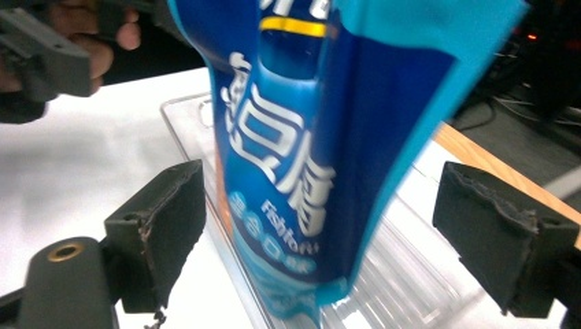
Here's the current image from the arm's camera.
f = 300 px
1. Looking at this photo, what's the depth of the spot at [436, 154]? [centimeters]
36.5cm.
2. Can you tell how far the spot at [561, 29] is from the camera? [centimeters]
141.5cm.
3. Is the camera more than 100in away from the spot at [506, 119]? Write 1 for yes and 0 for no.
0
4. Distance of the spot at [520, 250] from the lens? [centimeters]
6.6cm.
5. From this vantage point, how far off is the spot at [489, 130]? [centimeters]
143.3cm.
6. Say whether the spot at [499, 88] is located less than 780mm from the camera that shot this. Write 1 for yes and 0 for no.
0
